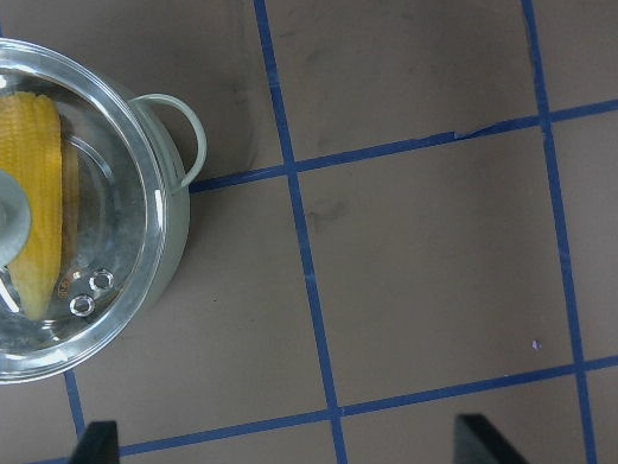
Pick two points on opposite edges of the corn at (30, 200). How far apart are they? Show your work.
Physical span ≈ 17.2 cm
Endpoints: (23, 92), (39, 318)
Span in the image = √((39 - 23)² + (318 - 92)²) = 227 px
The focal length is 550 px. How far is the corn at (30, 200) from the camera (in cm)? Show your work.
Distance = focal length × physical span / span in the image = 550 × 17.2 / 227 = 41.7 cm
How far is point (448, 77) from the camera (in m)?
0.498
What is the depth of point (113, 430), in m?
0.143
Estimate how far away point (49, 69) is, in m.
0.379
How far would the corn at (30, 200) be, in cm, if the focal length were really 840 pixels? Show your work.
Distance = focal length × physical span / span in the image = 840 × 17.2 / 227 = 63.6 cm
